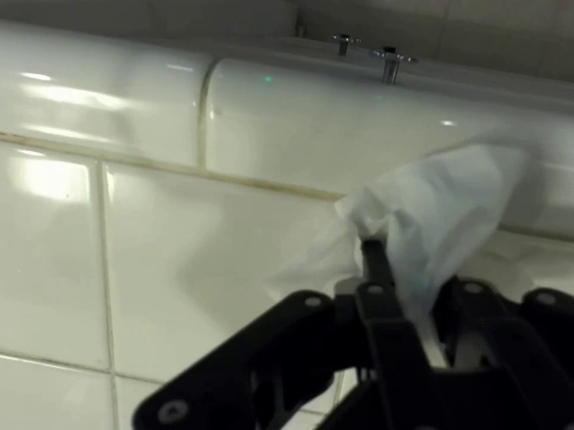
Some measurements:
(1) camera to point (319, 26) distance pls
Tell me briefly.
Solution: Roughly 0.965 m from the viewpoint.
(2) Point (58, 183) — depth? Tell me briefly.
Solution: Estimated at 0.190 m.
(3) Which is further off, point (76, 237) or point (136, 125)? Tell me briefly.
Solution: The more distant is point (76, 237).
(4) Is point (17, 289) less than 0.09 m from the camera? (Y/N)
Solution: N
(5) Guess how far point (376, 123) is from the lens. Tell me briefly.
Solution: About 0.155 m.
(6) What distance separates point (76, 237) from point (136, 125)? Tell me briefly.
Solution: Around 0.062 m, point to point.
